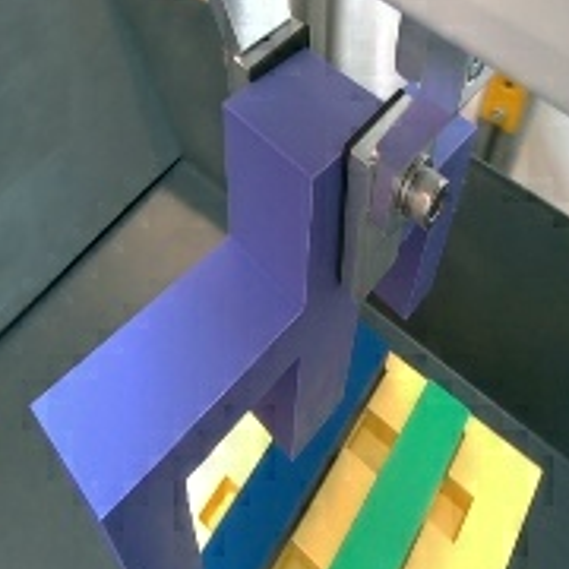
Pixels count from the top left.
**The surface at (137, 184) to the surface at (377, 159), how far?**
Best guess: 50.4 centimetres.

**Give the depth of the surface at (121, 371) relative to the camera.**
12.1 centimetres from the camera.

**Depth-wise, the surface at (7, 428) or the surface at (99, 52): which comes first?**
The surface at (7, 428) is closer to the camera.

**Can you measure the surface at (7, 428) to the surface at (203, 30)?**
~34.4 centimetres

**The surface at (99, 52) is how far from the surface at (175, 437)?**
Roughly 52.3 centimetres in a straight line.

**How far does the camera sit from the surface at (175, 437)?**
11.4 centimetres or so.

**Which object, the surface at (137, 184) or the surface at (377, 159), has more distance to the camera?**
My answer is the surface at (137, 184).

